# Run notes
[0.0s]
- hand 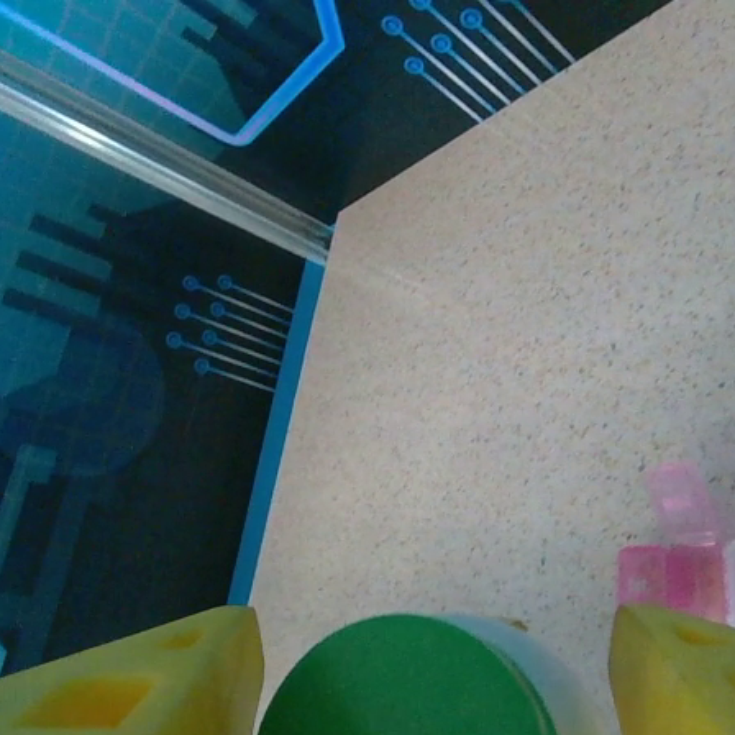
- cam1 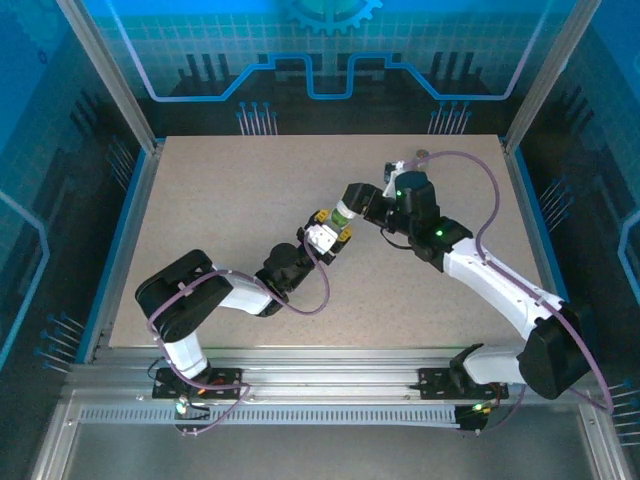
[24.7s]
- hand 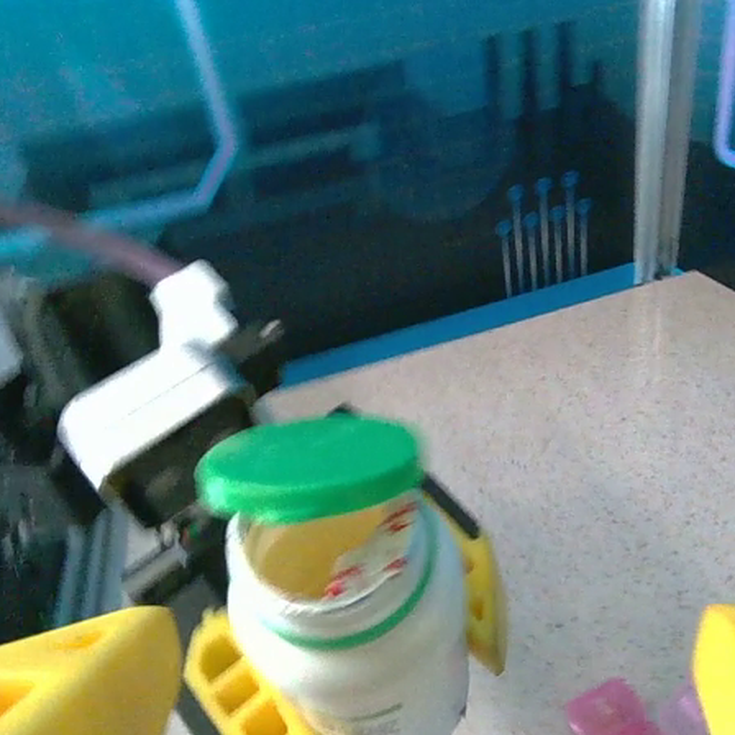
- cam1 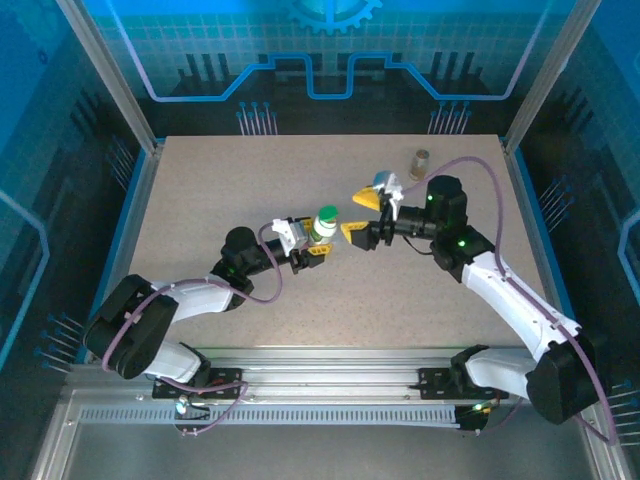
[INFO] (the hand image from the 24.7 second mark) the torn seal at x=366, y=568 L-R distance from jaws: 12 millimeters left.
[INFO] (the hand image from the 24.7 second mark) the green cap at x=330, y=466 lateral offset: 17 millimeters left.
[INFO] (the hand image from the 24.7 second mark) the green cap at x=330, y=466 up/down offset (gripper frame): 15 millimeters up.
